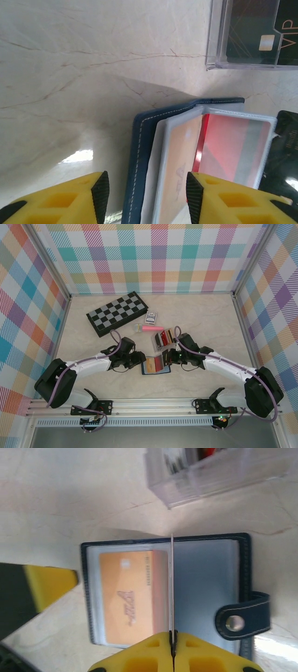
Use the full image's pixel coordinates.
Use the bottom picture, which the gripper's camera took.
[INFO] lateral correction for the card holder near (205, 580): right
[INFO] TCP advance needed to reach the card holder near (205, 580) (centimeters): 7
